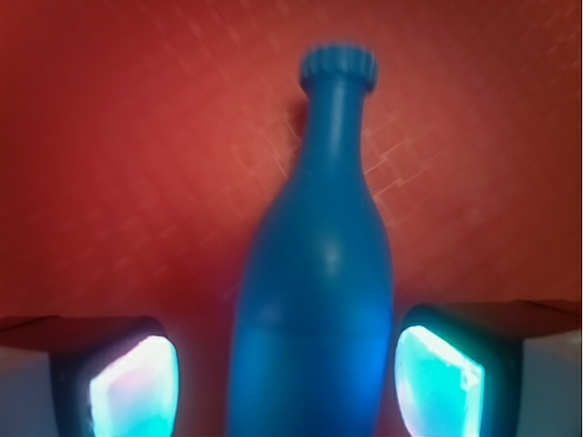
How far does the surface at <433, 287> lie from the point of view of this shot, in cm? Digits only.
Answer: 8.9
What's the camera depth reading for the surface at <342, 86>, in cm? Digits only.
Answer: 7.1
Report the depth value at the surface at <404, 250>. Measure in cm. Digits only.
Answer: 8.9
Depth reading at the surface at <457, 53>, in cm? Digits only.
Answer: 8.9
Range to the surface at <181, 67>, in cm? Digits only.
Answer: 9.0
